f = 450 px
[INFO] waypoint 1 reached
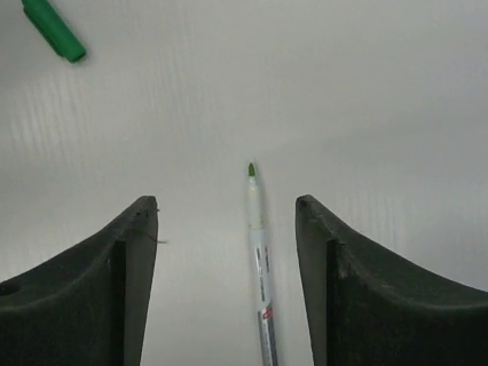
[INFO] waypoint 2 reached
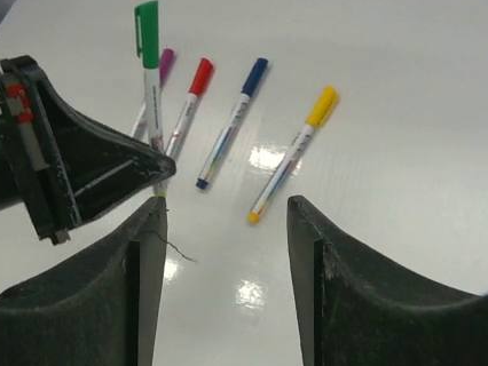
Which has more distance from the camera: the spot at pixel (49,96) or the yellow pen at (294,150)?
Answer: the yellow pen at (294,150)
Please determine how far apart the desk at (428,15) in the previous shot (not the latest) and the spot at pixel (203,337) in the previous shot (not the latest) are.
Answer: about 8.7 inches
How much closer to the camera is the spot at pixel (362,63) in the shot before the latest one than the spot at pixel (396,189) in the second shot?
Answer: 5.1 inches
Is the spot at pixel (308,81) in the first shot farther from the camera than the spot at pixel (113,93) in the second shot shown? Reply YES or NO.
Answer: NO
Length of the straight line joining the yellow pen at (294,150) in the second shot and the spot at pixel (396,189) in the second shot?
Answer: about 3.5 inches
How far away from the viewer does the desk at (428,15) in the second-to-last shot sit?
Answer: about 9.3 inches
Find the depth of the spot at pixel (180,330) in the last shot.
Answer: about 15.0 inches
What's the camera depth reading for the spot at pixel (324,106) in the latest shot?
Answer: about 15.8 inches
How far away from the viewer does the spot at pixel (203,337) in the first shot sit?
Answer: about 10.7 inches
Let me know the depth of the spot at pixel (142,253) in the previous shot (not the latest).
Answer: about 4.7 inches
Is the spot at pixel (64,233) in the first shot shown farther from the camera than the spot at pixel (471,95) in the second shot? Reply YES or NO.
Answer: NO
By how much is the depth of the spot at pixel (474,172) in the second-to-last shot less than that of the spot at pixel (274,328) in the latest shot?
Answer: 4.2 inches
